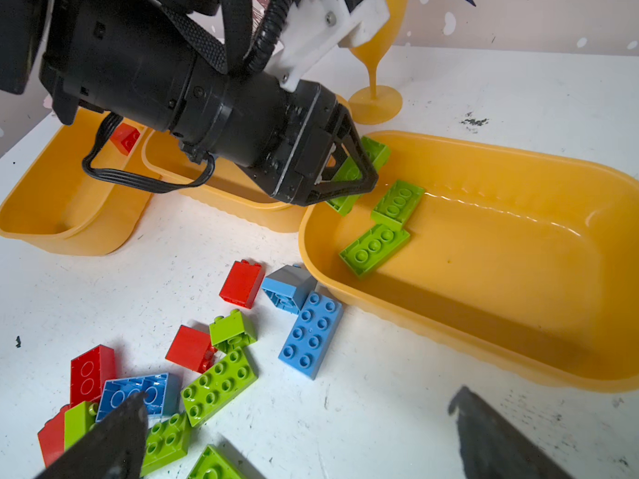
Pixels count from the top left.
[request] To bring the small red lego seen at 192,349 to the small green brick seen at 367,253, should the robot move it toward the left or the right side of the image?
[reply] Right.
[request] vertically in the picture, does the small red lego seen at 192,349 go down or up to reach the small green brick seen at 367,253?
[reply] Up.
[request] Assess: does a 28cm forward motion of the gripper take the fingertips past the small green brick seen at 367,253? Reply YES or NO.
[reply] YES.
